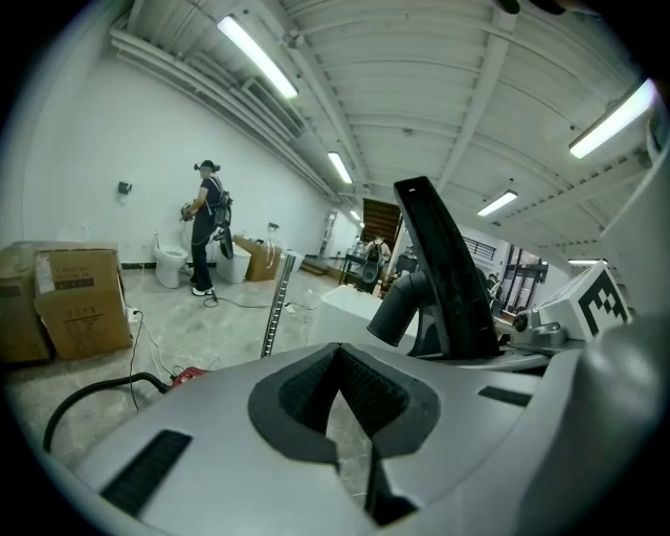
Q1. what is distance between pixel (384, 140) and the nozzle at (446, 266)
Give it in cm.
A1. Around 294.8 centimetres.

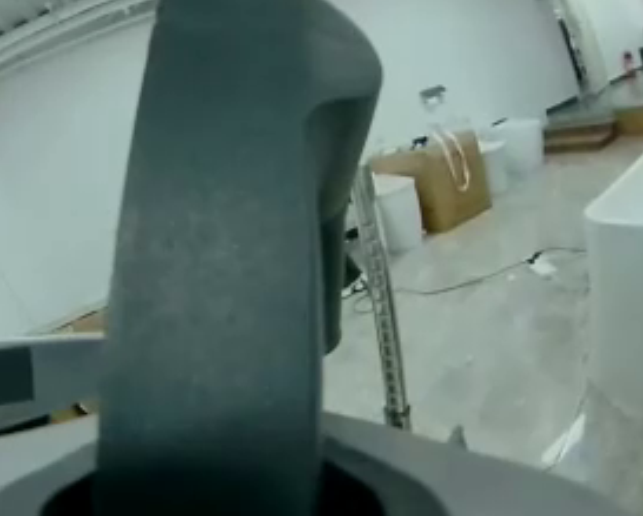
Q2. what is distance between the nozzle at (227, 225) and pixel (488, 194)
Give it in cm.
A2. Around 312.5 centimetres.

